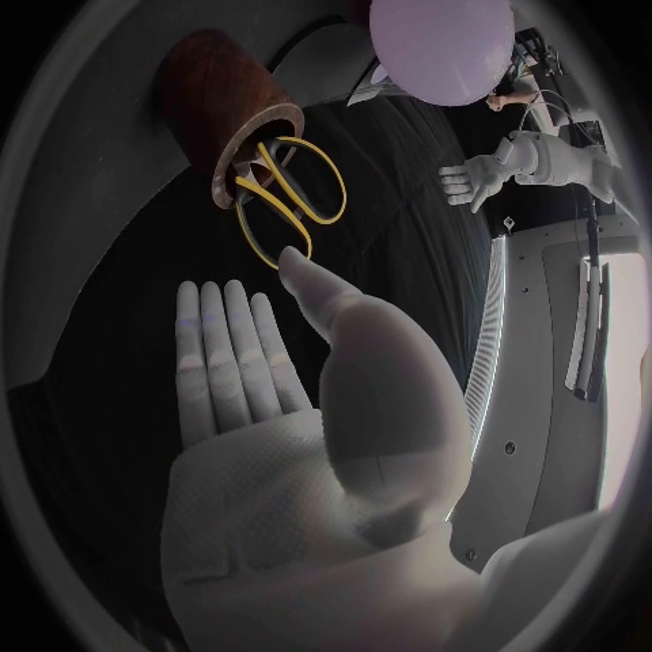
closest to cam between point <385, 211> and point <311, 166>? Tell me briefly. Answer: Measured from the camera, the closer of point <385, 211> and point <311, 166> is point <311, 166>.
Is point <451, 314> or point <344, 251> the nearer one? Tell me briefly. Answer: Measured from the camera, the closer of point <451, 314> and point <344, 251> is point <344, 251>.
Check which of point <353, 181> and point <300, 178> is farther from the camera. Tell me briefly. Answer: Of point <353, 181> and point <300, 178>, the one with the larger depth is point <353, 181>.
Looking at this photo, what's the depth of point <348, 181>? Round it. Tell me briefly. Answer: The z-distance from the camera to point <348, 181> is 68 cm.
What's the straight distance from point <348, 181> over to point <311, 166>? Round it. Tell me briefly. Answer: Measured point to point, point <348, 181> and point <311, 166> are 17 cm apart.
